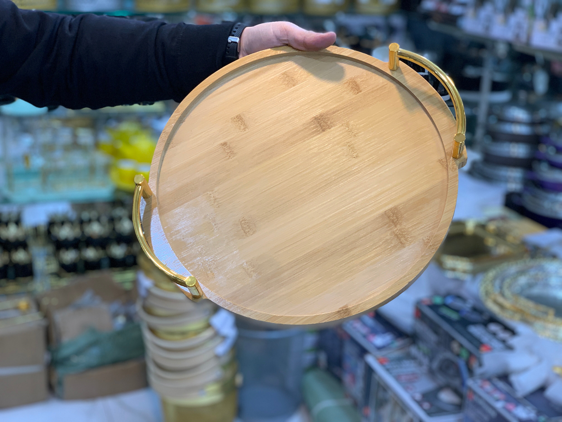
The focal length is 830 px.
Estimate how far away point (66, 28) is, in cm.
105.9
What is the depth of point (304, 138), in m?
0.966
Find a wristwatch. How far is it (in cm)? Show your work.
Pixel: (234, 43)
Edges: (227, 63), (239, 22)
Apparent span = √((239 − 227)² + (63 − 22)²) = 43 px
True span ≈ 5.4 cm
Distance = focal length × true span ÷ apparent span = 830 × 5.4 ÷ 43 = 104.2 cm
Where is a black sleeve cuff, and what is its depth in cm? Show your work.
Pixel: (198, 55)
Edges: (173, 99), (220, 23)
Apparent span = √((220 − 173)² + (99 − 23)²) = 89 px
True span ≈ 11.1 cm
Distance = focal length × true span ÷ apparent span = 830 × 11.1 ÷ 89 = 103.5 cm
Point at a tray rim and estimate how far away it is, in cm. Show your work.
Pixel: (406, 84)
Edges: (151, 171), (457, 171)
Apparent span = 457 − 151 = 306 px
True span ≈ 34.7 cm
Distance = focal length × true span ÷ apparent span = 830 × 34.7 ÷ 306 = 94.1 cm
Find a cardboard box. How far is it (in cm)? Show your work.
Pixel: (80, 323)
Edges: (77, 278), (103, 395)
Apparent span = √((103 − 77)² + (395 − 278)²) = 120 px
True span ≈ 29.7 cm
Distance = focal length × true span ÷ apparent span = 830 × 29.7 ÷ 120 = 205.4 cm
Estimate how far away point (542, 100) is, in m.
2.414
